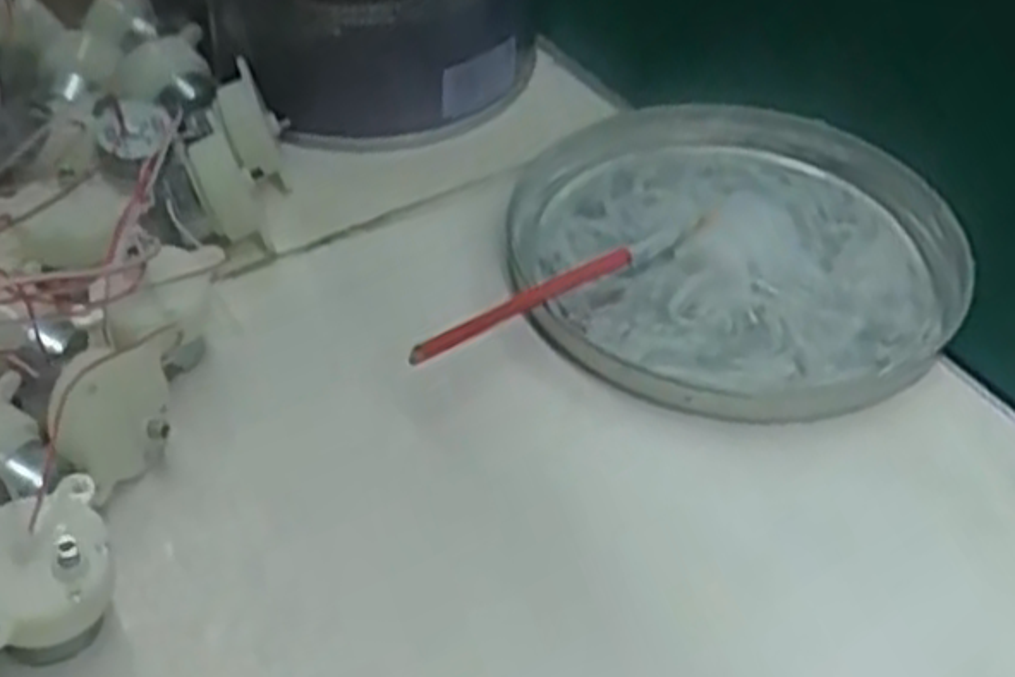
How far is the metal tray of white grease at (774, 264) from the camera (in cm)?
37.7
